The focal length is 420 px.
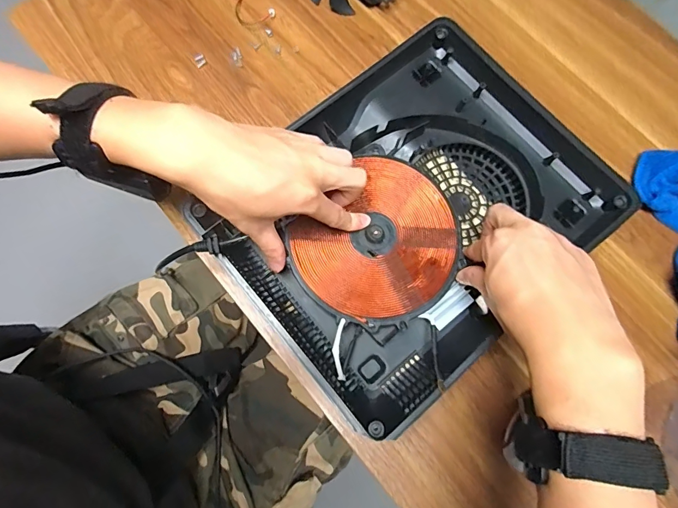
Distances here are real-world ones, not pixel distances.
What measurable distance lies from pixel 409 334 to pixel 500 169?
19.9 cm

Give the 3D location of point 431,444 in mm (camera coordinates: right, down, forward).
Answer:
(83, 175, 395)

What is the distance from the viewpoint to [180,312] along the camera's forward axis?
0.547 metres

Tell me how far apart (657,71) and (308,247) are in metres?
0.478

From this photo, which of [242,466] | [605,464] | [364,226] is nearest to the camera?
[605,464]

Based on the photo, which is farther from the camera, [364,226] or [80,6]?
[80,6]

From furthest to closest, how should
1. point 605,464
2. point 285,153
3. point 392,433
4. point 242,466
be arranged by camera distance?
point 242,466 > point 392,433 > point 285,153 > point 605,464

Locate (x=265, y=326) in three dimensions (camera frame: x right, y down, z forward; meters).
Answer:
(-0.074, 0.071, 0.407)

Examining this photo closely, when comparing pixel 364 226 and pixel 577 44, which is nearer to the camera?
pixel 364 226

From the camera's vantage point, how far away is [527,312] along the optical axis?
0.920 ft

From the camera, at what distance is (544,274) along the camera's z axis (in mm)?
288

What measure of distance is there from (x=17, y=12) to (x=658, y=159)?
75.7cm

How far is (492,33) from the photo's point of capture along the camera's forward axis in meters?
0.511

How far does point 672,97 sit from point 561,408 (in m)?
0.462

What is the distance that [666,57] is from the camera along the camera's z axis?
0.526 meters

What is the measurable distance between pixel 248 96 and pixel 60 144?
0.812ft

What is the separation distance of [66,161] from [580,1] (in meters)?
0.607

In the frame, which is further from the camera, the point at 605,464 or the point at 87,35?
the point at 87,35

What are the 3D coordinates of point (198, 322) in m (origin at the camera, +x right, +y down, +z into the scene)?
(-0.195, 0.095, 0.561)

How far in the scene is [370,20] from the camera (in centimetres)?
49.9

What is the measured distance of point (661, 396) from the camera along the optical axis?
1.408 ft

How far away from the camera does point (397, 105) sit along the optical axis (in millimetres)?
447

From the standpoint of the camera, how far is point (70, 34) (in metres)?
0.479
